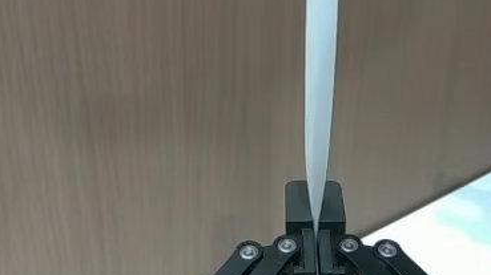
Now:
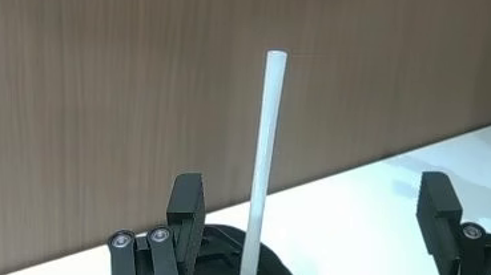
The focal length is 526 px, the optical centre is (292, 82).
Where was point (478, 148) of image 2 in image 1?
out of view
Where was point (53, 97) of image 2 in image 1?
[89, 206]
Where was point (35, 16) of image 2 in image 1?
[61, 128]
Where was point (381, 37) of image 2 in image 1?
[425, 78]
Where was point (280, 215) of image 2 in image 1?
out of view
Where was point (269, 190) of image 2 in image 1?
hidden
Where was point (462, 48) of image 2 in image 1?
out of view
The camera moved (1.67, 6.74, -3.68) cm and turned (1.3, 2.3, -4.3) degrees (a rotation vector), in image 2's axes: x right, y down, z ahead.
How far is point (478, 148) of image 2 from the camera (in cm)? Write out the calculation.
In image 1: out of view, so can't triangulate
Depth ≈ 73.7 cm
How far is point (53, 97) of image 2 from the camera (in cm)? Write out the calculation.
In image 1: (89, 206)
Lens distortion: small
With the camera's turn undone = (89, 206) rotated by (-1.3, -2.3, 4.3) degrees = (54, 204)
Disparity in y = 204 − 97 = 107 px
Pixels from centre = 204 − 82 = 122 px
Depth = (focal length × move down − pixels from centre × move ahead) / disparity = (526 × 6.74 − 122 × (-3.68)) / 107 = (3545.24 − (-448.96)) / 107 = 3994.2 / 107 = 37.3 cm
